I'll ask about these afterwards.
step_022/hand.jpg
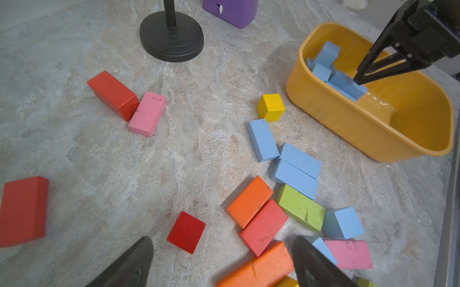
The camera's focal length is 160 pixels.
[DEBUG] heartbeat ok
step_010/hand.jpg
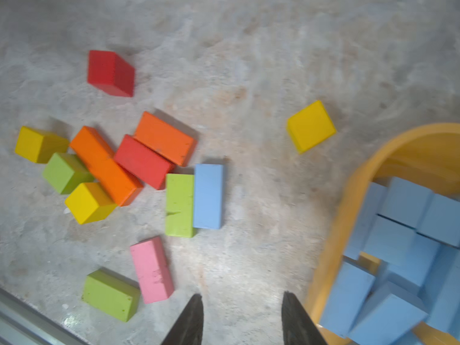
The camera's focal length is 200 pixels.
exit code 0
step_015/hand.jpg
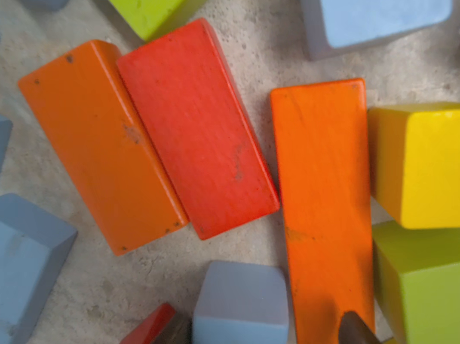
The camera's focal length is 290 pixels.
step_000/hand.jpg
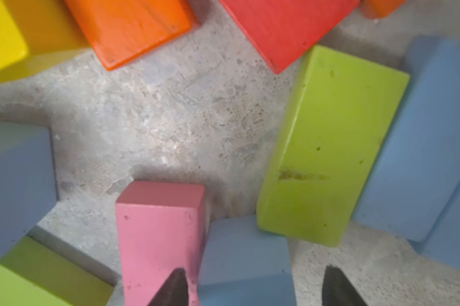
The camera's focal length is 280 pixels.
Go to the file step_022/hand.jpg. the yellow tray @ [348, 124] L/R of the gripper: right
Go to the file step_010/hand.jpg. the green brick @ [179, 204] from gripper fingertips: 135 millimeters
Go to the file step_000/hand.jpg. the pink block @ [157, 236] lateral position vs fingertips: 35 millimeters to the left
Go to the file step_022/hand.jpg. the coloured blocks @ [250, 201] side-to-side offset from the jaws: 31 millimeters to the right
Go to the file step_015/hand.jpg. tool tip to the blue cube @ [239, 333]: 12 millimeters
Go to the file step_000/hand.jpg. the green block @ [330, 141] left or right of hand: right
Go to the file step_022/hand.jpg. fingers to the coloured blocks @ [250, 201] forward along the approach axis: 83 millimeters
